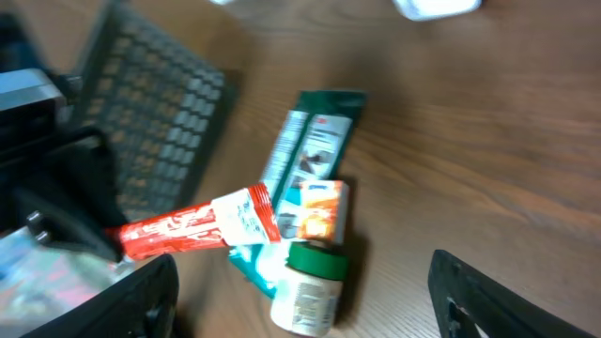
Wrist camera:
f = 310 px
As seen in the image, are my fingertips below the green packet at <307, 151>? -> Yes.
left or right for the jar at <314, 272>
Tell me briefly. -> Right for the jar at <314, 272>.
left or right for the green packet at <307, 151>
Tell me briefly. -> Right for the green packet at <307, 151>.
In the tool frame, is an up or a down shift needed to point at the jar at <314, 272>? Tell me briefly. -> Go down.
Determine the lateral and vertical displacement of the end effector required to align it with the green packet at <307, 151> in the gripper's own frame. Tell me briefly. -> Go 1 cm right and 9 cm down.
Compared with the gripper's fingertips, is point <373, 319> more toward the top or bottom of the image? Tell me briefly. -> Point <373, 319> is closer to the bottom edge than the gripper's fingertips.
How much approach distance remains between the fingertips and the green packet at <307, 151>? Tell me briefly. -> Close to 33 cm.
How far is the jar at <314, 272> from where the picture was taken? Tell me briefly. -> About 31 cm.
